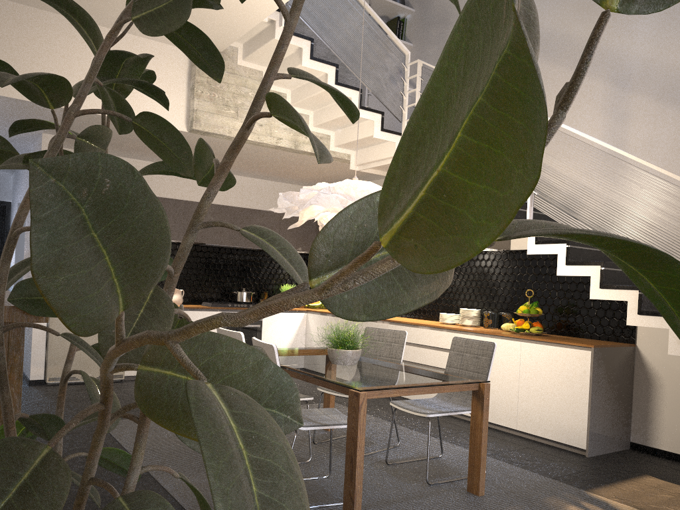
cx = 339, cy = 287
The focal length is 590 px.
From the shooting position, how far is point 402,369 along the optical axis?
155 inches

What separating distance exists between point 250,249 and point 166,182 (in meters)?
1.47

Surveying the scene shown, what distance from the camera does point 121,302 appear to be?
0.49m

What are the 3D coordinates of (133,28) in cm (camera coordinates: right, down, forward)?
(-192, -241, 549)

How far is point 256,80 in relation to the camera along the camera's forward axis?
6.16 m

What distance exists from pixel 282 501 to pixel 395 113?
19.7 ft

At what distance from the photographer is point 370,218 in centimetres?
49

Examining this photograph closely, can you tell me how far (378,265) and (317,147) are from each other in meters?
0.28

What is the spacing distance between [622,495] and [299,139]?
4.60m

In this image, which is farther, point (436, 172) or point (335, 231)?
point (335, 231)

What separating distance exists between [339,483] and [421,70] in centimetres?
422

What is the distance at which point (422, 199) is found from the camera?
0.38 meters

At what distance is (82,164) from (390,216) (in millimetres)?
204

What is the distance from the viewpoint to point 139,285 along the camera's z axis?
48 cm

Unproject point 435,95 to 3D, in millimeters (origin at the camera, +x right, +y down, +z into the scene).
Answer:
(60, -121, 371)

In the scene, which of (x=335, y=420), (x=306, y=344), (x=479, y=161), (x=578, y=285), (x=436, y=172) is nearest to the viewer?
(x=479, y=161)

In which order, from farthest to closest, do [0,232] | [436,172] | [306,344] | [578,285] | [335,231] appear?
[0,232] > [306,344] > [578,285] > [335,231] > [436,172]

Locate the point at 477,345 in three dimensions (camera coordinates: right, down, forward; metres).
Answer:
(0.98, 0.42, 4.20)

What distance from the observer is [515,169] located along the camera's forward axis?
0.98ft

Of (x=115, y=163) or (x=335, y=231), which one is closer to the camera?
(x=115, y=163)

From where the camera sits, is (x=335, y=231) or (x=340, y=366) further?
(x=340, y=366)

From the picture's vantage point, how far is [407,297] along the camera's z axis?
0.53 metres

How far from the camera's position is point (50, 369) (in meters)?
6.39
